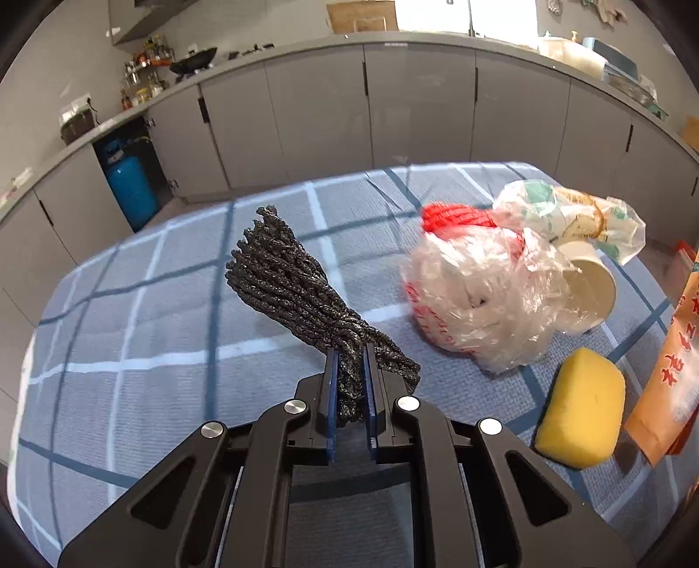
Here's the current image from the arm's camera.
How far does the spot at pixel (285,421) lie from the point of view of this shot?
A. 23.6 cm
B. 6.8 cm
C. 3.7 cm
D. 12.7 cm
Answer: B
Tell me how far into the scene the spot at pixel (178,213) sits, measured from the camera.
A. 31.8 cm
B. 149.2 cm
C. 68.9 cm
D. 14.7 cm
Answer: B
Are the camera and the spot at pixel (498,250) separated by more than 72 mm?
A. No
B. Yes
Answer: B
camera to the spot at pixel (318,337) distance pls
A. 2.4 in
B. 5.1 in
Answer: B
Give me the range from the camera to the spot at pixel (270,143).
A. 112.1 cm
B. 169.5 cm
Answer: A
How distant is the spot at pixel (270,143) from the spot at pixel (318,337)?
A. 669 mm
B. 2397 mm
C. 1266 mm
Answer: C
